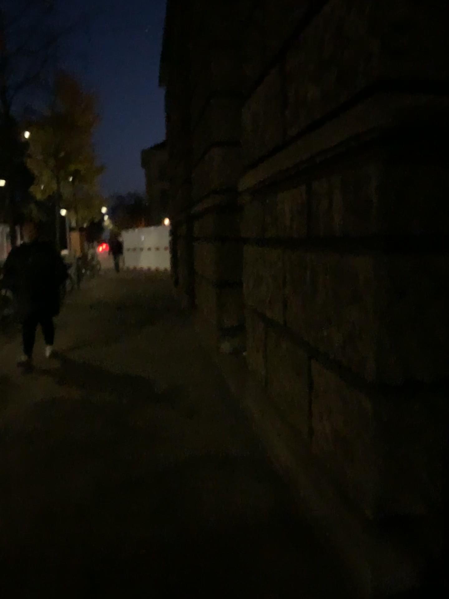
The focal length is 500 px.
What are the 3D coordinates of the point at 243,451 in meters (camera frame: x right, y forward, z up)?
(0.12, 3.13, -0.99)

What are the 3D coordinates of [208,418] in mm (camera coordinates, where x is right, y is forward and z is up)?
(-114, 3699, -928)

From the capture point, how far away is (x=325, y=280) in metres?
2.19

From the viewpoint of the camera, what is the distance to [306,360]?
245cm

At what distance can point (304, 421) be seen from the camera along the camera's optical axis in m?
2.53

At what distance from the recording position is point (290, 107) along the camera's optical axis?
252cm

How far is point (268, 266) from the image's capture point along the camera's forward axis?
3.17 meters

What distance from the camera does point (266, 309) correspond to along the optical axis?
3236 mm

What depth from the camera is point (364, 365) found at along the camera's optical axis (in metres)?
1.77

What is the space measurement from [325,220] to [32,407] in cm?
307

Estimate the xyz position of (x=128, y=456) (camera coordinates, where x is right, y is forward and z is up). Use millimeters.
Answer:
(-590, 3117, -1015)

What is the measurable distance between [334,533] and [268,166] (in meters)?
1.83

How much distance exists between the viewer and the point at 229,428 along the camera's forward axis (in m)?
3.51

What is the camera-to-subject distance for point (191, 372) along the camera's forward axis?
4926mm

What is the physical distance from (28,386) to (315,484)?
328 centimetres
